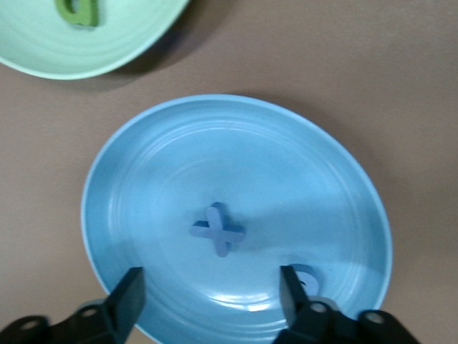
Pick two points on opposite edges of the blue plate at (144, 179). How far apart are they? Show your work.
Real size ≈ 18.9 cm
Edge pixels: (81, 219), (387, 219)
Apparent size = 387 - 81 = 306 px
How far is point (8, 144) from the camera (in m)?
0.23
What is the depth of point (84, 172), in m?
0.22
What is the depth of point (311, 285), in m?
0.18
